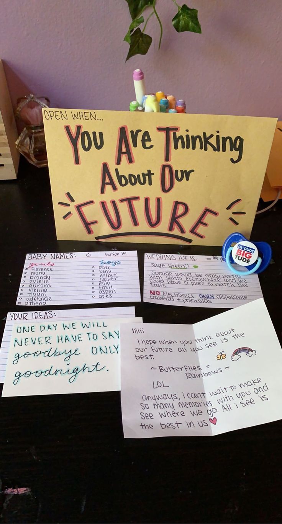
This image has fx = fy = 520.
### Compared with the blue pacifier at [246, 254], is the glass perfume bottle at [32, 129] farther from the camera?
Yes

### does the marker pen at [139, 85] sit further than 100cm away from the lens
No

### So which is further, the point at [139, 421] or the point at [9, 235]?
The point at [9, 235]

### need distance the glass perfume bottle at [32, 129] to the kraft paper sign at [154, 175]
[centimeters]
22.3cm

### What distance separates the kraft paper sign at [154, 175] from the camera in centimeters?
57.1cm

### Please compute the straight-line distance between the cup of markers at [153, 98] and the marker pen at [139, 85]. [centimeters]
3.7cm

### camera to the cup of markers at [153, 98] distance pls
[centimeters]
55.7cm

